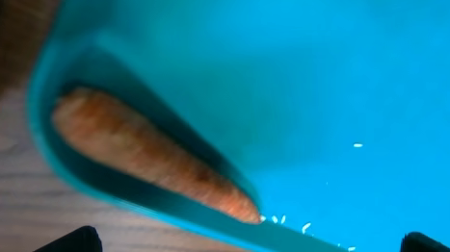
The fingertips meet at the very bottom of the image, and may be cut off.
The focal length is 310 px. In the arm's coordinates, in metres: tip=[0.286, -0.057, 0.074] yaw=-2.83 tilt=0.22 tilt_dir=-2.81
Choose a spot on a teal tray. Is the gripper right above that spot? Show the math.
Teal tray: pixel (350, 76)
Spot straight below the gripper: (215, 131)
Error right in the picture ≈ 0.074 m
Error up in the picture ≈ 0.027 m
Picture right, in the arm's axes = (cos(yaw), sin(yaw)) = (cos(-2.83), sin(-2.83)) = (-0.952, -0.307)
Picture up, in the arm's axes = (-sin(yaw), cos(yaw)) = (0.307, -0.952)
Move = error right × picture right + error up × picture up = 0.074 × (-0.952, -0.307) + 0.027 × (0.307, -0.952) = (-0.062, -0.048) m
Goal = tip + move = (0.286, -0.057) + (-0.062, -0.048) = (0.224, -0.105) m
Length of the move = √((-0.062)² + (-0.048)²) = 0.078 m
Lined up (within 0.02 m)? 0.078 ≥ 0.02, so no
